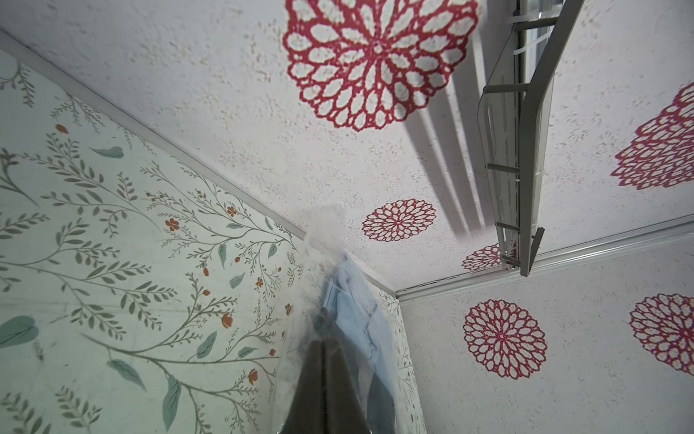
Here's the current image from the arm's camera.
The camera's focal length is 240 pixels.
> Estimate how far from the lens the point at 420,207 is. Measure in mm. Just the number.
507
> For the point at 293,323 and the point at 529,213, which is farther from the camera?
point at 293,323
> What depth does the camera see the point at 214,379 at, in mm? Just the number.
260
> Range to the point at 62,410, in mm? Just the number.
171
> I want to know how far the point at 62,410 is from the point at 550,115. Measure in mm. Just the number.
602
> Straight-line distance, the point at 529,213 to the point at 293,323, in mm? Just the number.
359
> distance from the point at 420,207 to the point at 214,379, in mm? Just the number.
437
